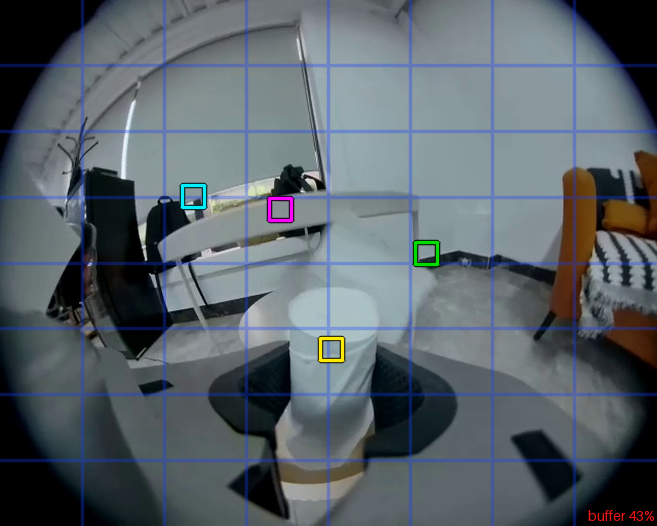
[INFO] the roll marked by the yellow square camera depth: 7.6 centimetres
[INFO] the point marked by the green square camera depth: 101.7 centimetres
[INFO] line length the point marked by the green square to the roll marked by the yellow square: 117.1 centimetres
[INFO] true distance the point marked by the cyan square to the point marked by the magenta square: 127.3 centimetres
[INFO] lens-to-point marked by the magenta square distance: 11.7 centimetres
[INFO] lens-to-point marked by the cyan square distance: 83.9 centimetres
